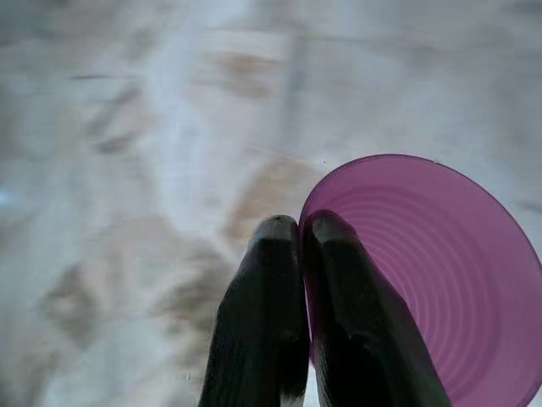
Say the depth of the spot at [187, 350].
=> In this image, the depth of the spot at [187, 350] is roughly 36.2 in.
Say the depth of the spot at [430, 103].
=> In this image, the depth of the spot at [430, 103] is roughly 31.4 in.
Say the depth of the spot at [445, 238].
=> In this image, the depth of the spot at [445, 238] is roughly 5.0 in.
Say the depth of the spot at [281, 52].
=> In this image, the depth of the spot at [281, 52] is roughly 38.9 in.
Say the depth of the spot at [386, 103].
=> In this image, the depth of the spot at [386, 103] is roughly 32.4 in.
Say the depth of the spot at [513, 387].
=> In this image, the depth of the spot at [513, 387] is roughly 3.6 in.
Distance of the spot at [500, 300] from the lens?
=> The camera depth at the spot at [500, 300] is 4.2 in.
